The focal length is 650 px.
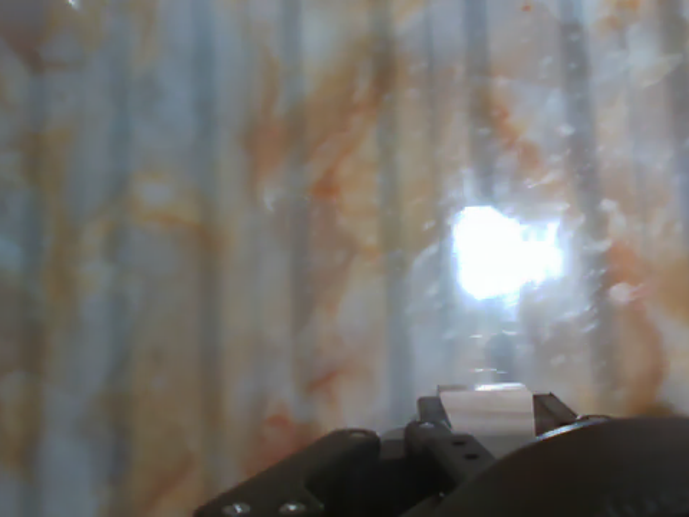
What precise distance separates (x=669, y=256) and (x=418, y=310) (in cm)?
11.4

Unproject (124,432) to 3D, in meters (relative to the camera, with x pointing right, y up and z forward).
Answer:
(-0.104, -0.083, 0.315)

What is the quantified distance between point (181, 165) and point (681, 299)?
0.794ft

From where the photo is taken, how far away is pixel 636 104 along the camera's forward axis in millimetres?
292

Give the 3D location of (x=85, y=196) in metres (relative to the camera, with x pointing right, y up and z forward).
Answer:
(-0.130, 0.031, 0.334)

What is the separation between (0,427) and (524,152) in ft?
0.932

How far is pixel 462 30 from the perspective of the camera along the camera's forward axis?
31.1 centimetres

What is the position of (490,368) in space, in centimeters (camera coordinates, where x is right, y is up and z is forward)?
(6.6, -4.9, 28.9)

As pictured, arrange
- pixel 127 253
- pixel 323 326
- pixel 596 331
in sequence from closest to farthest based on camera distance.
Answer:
pixel 596 331, pixel 323 326, pixel 127 253

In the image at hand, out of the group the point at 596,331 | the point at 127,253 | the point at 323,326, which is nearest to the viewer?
the point at 596,331

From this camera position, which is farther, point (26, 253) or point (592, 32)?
point (26, 253)

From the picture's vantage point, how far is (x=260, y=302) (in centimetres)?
31.2

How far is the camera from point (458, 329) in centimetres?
29.4

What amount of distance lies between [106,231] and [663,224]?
26.4 centimetres

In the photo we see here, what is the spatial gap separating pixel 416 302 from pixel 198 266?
0.353 feet

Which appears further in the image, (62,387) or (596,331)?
(62,387)

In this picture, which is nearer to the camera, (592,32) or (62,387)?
(592,32)

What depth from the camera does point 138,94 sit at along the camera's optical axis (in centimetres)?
33.7

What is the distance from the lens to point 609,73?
29.6 centimetres

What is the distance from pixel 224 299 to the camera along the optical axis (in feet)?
1.034

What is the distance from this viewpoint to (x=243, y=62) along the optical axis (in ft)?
1.080

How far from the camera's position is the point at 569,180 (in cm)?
29.3

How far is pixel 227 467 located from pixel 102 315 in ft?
0.315
